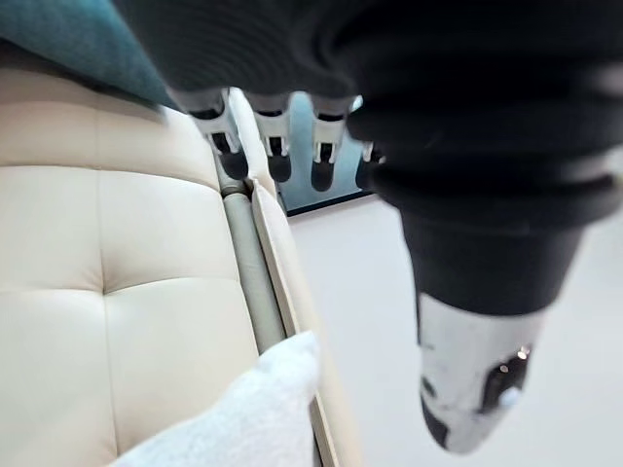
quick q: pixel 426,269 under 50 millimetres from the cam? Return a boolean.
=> false
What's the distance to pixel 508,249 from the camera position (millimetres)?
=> 53 millimetres
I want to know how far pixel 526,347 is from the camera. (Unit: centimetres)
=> 6.5 centimetres
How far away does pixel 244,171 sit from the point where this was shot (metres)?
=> 0.175 metres
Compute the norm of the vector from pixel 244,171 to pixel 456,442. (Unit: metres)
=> 0.158 metres
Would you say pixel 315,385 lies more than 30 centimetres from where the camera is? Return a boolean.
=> false
